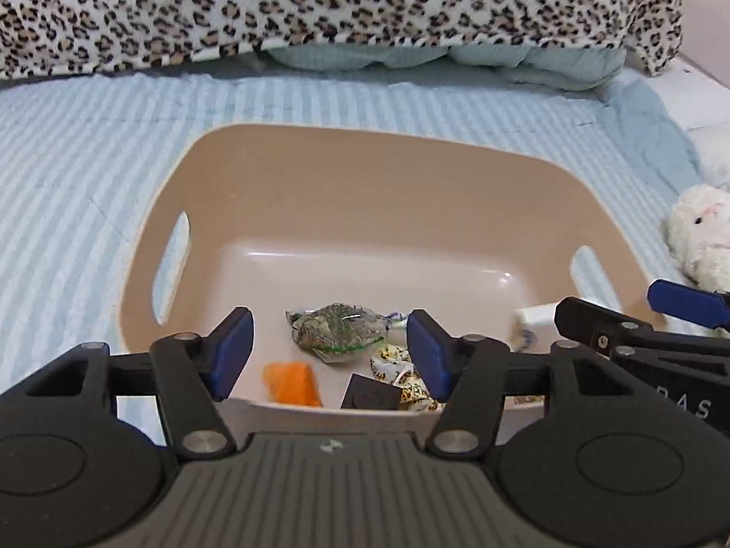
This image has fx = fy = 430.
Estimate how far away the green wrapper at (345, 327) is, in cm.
28.7
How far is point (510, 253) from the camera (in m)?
0.343
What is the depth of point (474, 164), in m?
0.302
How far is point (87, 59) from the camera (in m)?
0.512
